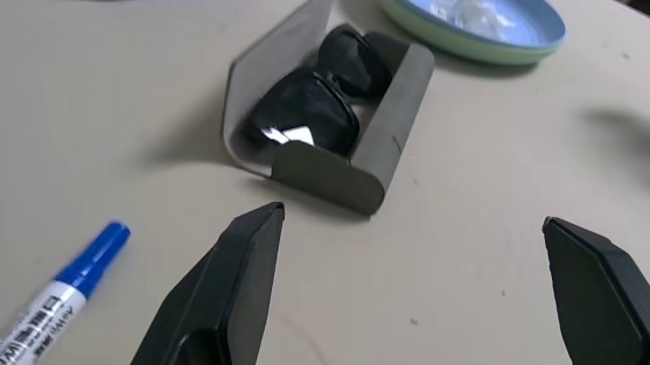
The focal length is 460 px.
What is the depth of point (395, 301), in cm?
20.6
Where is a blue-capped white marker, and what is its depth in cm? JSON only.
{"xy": [63, 299], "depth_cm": 15.4}
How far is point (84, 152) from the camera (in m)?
0.218
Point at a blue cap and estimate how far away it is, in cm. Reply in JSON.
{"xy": [84, 273], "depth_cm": 16.4}
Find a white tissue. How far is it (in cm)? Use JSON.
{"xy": [468, 8], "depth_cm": 38.9}
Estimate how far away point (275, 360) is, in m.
0.173
